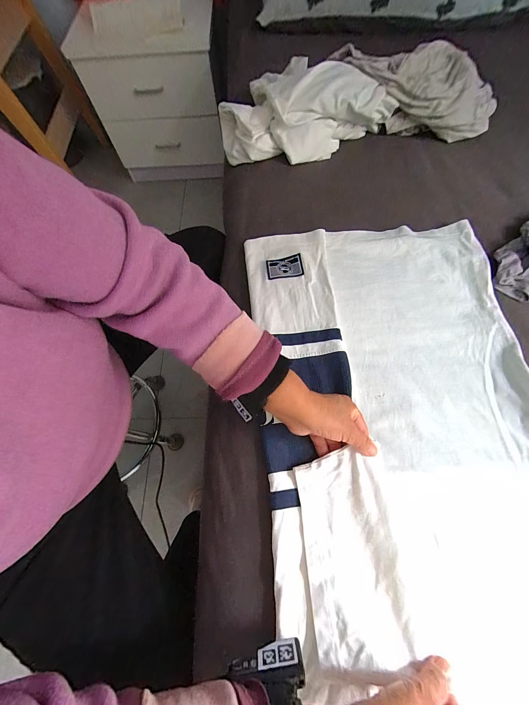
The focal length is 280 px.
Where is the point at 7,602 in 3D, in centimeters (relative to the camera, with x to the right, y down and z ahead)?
(-30.6, 29.8, 33.0)

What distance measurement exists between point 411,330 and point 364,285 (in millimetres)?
106

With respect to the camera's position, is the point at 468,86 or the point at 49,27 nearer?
the point at 468,86

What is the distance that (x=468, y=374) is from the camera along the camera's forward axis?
1.328 ft

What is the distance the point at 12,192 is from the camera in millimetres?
164

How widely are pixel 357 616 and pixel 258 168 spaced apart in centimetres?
76.4

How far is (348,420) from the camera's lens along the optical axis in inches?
13.05

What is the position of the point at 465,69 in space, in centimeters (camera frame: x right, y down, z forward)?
(39.6, -55.8, 54.7)

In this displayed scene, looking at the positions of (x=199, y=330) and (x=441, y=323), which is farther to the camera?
(x=441, y=323)

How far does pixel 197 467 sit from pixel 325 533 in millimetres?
570

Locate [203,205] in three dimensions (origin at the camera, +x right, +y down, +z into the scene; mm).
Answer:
(-299, -721, 1357)

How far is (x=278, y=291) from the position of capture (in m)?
0.472

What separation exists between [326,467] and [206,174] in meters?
1.316

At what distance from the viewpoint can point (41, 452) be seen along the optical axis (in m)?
0.219

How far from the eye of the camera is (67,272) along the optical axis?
197 millimetres

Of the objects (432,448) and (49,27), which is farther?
(49,27)

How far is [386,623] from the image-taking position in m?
0.288

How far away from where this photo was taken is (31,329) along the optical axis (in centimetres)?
19.0

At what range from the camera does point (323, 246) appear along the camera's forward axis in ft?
1.626

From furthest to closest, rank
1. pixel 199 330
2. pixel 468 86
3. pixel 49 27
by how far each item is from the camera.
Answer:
pixel 49 27, pixel 468 86, pixel 199 330

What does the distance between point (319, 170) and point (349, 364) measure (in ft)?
1.513

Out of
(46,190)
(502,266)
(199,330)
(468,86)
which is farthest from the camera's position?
(468,86)

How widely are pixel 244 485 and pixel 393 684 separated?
0.221m
